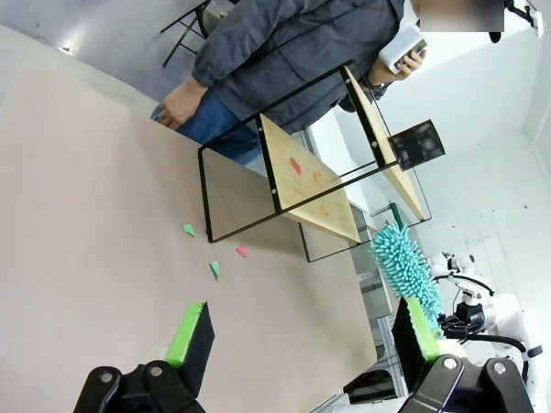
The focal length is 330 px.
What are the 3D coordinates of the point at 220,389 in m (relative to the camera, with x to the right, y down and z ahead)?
(-0.088, 0.293, 0.472)

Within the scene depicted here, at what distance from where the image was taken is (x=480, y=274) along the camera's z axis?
114.41 inches

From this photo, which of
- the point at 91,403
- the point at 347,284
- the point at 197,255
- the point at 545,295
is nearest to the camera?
the point at 91,403

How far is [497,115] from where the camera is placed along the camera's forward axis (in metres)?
2.665

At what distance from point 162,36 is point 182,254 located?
109.62 inches

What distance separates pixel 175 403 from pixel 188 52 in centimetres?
329.4

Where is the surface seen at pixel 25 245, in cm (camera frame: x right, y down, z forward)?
(-28.9, 4.4, 30.5)

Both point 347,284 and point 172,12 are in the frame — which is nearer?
point 347,284

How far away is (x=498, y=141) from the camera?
3075 mm

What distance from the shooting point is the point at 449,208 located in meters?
3.271

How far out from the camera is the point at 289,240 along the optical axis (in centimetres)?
87.4

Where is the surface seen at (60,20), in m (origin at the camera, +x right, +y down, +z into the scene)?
(-1.414, -1.243, 1.615)

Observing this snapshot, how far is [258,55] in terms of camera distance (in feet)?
2.343

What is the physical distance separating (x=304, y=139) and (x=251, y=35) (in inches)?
34.98

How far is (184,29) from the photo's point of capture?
299.1 cm

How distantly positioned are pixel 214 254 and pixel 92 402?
52.7 centimetres

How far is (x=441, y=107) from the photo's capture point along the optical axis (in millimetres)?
2554

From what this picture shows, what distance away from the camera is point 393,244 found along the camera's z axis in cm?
70.7

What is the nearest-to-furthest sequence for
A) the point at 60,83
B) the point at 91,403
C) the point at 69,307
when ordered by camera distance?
the point at 91,403
the point at 69,307
the point at 60,83

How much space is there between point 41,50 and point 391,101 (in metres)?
2.482

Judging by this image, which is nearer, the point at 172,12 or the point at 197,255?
the point at 197,255

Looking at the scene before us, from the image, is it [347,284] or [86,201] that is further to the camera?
[347,284]

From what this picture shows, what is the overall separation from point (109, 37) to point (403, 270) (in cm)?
243.4
